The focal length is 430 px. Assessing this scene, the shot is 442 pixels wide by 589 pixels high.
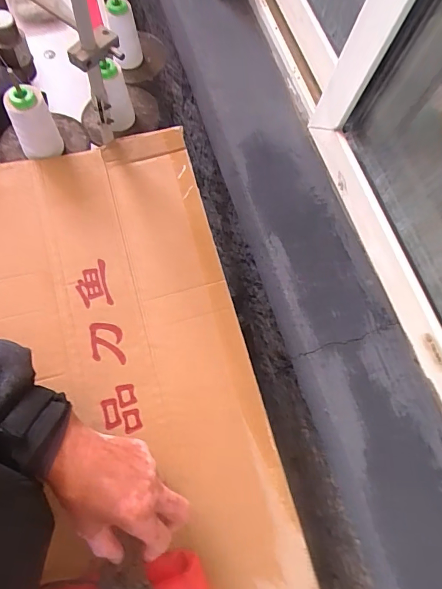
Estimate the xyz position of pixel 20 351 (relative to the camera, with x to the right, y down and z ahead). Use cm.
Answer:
(-19.9, 5.6, 42.0)

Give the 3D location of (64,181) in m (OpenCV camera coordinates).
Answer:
(-0.214, -0.155, 0.573)

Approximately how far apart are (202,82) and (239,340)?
1.439ft

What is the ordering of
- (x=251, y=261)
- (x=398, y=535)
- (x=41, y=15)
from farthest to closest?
(x=41, y=15), (x=251, y=261), (x=398, y=535)

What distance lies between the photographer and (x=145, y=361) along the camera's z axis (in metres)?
0.53

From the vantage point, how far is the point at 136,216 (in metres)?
0.58

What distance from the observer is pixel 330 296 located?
0.58m

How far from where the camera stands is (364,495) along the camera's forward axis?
509 mm

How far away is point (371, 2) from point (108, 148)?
0.36 m

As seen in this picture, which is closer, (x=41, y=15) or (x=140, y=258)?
(x=140, y=258)

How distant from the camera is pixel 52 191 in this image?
0.57 m

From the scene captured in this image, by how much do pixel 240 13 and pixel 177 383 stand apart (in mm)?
624

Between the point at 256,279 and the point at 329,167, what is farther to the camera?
the point at 256,279

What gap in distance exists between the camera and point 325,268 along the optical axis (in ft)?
1.95

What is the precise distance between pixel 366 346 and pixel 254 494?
0.750 ft

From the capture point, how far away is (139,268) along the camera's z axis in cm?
56.4

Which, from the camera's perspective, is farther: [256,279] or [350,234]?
[256,279]

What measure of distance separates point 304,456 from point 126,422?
39.3 cm

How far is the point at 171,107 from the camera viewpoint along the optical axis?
3.494 feet

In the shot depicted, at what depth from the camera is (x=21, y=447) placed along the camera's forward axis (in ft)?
1.24

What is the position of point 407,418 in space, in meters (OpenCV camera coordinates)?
(0.229, 0.152, 0.537)

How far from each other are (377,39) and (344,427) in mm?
449

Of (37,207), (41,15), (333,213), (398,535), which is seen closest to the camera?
(398,535)
